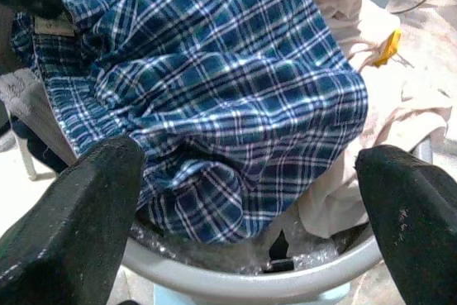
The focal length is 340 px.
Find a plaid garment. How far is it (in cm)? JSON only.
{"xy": [229, 76], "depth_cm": 20.3}
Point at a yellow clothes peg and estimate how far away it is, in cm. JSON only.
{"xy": [387, 45], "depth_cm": 33.9}
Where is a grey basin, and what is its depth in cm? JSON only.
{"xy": [254, 279], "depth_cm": 22.1}
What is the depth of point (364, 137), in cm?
26.6
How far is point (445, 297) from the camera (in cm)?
6.6
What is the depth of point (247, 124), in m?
0.195
